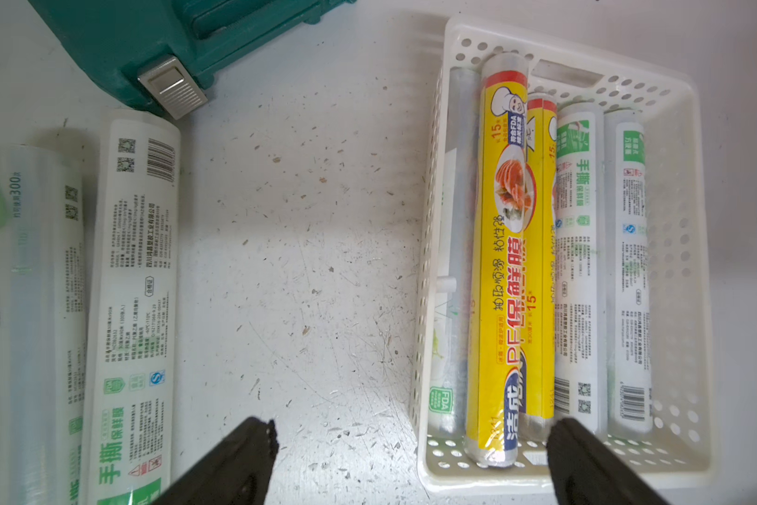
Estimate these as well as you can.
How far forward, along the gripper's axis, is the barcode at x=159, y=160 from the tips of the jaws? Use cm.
~17.9 cm
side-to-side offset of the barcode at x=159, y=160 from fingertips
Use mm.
191 mm to the left
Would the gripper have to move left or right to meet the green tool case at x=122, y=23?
Left
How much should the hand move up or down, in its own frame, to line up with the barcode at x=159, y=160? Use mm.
43 mm up
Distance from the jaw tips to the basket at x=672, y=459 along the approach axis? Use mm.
~99 mm
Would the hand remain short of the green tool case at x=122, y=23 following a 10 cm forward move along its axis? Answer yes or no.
Yes
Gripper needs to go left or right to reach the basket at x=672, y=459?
Right
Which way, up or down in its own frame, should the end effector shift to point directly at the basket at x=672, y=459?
Down
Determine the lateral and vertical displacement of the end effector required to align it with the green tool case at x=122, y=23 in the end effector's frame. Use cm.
21.1 cm to the left, 12.8 cm up
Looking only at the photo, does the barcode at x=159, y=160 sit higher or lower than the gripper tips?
Higher
